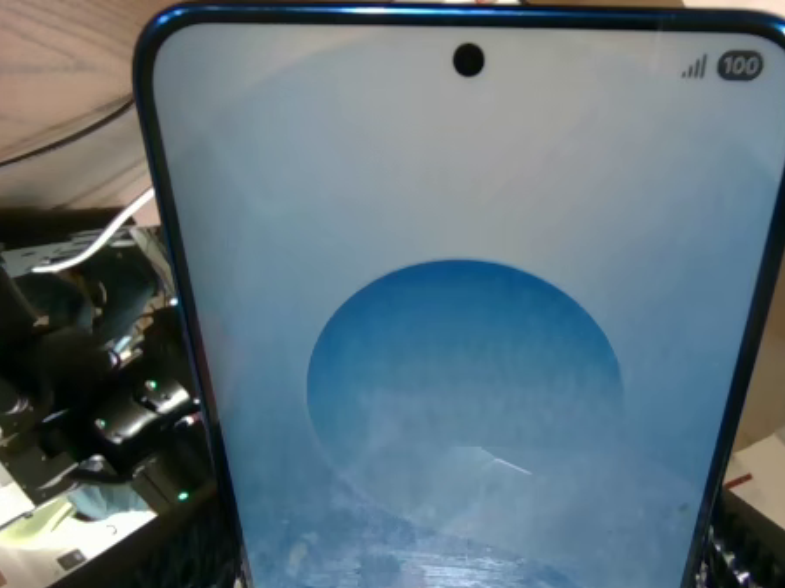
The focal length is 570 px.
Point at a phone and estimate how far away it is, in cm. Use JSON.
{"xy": [477, 189], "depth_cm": 6.7}
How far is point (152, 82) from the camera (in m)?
0.064
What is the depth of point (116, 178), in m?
0.524
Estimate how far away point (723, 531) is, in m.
0.081
